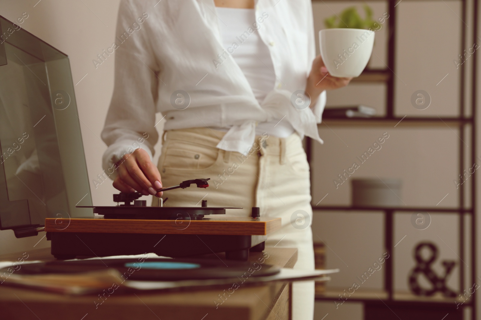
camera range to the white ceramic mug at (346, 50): 4.5 ft.
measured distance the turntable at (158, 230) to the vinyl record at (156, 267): 0.5 ft.
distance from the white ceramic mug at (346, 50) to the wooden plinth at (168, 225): 1.9 ft.
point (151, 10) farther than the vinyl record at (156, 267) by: 2.2 ft.
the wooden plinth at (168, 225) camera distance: 3.3 ft.
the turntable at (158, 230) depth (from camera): 3.3 ft.
